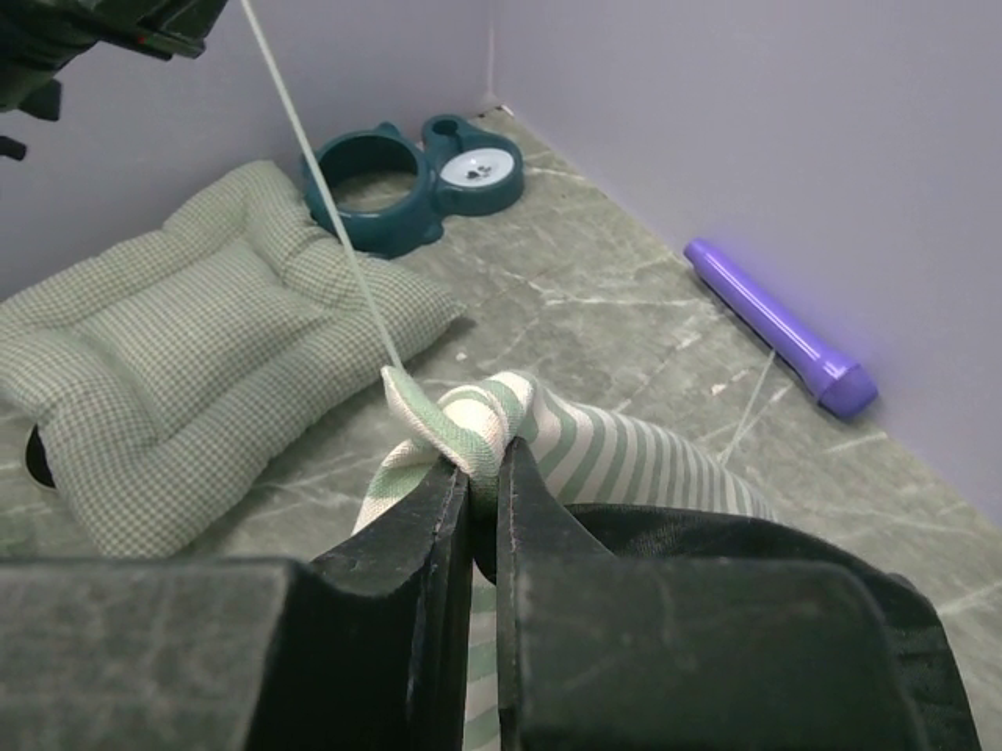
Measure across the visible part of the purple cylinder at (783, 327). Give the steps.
Real size ≈ 23.8 cm
Edges: (695, 239), (863, 407)
Size in the image = sqrt((863 - 695)^2 + (407 - 239)^2) = 238 px
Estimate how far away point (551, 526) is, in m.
0.089
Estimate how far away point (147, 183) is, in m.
0.691
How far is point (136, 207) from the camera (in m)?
0.700
